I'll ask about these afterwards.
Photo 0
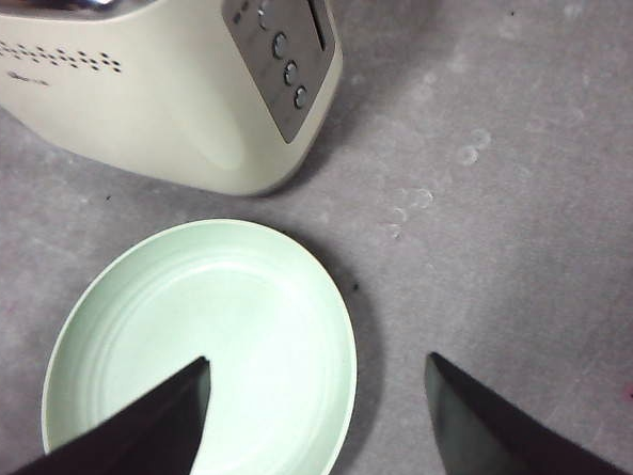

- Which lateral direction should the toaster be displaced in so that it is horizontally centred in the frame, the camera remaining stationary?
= right
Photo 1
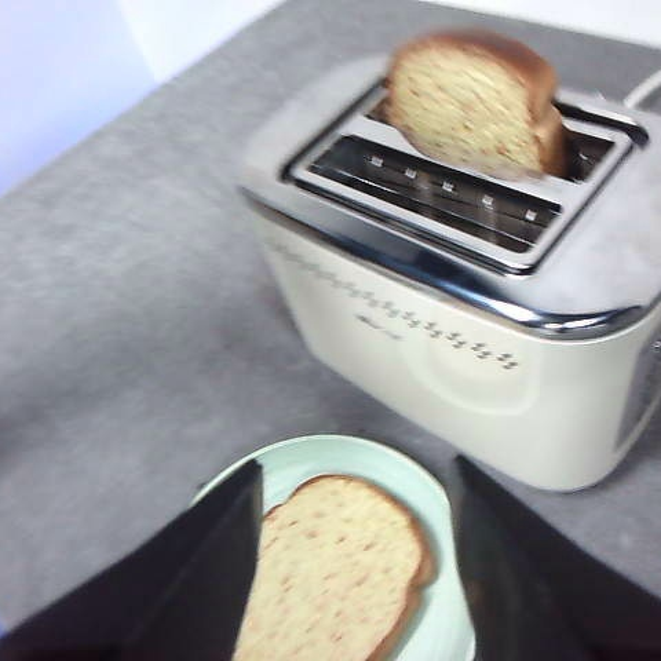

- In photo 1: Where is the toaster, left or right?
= right
